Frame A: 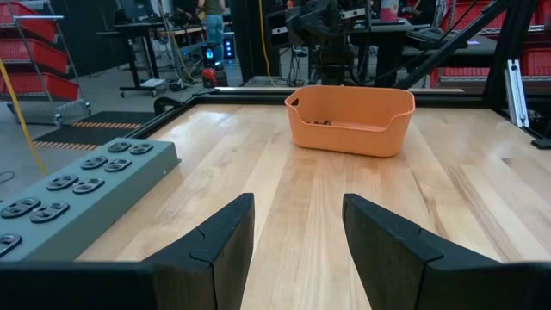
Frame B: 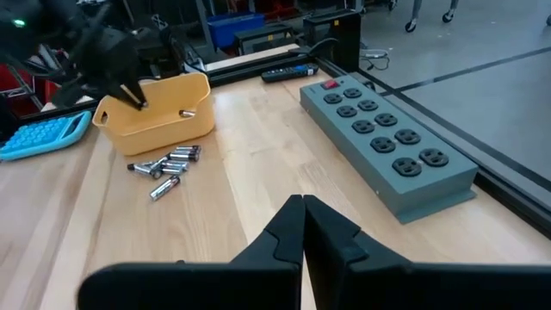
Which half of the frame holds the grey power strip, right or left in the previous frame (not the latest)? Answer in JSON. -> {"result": "left"}
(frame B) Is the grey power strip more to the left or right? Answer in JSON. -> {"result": "right"}
